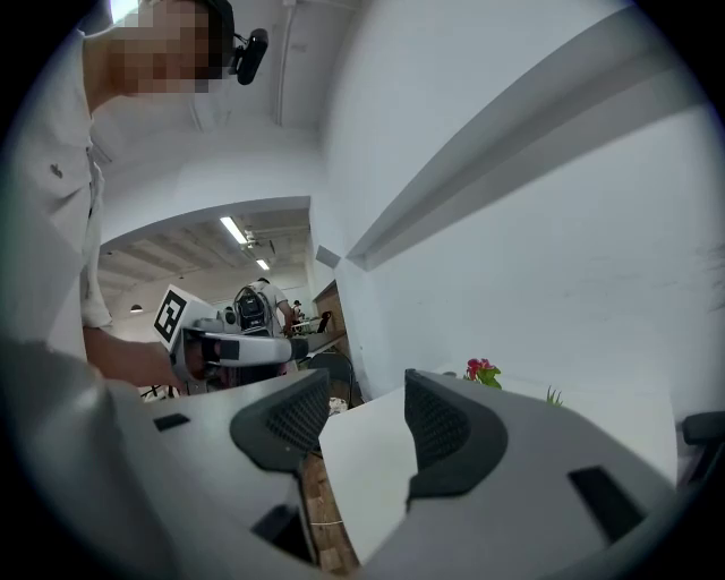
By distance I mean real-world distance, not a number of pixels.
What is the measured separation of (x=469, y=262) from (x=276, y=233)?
344.2 centimetres

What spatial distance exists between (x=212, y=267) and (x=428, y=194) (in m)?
5.440

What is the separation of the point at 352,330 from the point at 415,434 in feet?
4.262

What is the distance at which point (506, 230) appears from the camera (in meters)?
0.388

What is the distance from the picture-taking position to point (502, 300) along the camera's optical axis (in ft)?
1.455

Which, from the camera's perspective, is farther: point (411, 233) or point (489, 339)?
point (411, 233)

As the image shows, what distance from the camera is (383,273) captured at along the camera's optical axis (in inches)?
43.31

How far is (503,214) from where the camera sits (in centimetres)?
38.4

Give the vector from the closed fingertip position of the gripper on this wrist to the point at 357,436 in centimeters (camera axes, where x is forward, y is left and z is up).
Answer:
(26.7, 1.7, -34.7)

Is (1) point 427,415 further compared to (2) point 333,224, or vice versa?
(2) point 333,224

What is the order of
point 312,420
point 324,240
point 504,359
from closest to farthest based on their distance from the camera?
point 312,420 → point 504,359 → point 324,240

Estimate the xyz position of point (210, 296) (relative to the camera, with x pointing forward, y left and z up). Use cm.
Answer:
(364.5, 419.8, -22.2)

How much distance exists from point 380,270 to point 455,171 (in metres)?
0.745

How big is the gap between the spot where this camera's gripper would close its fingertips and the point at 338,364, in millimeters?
1084

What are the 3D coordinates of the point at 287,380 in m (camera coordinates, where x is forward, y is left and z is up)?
(0.073, 0.039, -0.045)

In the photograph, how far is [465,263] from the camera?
0.548 meters

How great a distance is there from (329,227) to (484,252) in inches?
45.81

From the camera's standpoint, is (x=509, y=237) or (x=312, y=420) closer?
(x=312, y=420)

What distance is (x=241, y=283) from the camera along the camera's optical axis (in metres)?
4.061

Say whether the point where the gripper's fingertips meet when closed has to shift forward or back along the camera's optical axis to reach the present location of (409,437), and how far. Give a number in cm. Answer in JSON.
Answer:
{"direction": "forward", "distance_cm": 23.1}

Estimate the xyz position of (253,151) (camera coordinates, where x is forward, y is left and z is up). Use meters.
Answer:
(1.169, 1.062, 1.286)

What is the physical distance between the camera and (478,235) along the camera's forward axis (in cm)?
47.5

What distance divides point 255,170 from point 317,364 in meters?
1.713

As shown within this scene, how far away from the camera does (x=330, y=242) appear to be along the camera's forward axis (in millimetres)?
1308

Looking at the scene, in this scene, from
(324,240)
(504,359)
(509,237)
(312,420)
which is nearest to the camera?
(312,420)

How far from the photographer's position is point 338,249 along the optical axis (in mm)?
1314

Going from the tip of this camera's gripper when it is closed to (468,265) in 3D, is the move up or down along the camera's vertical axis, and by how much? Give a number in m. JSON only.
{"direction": "up", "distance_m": 0.130}
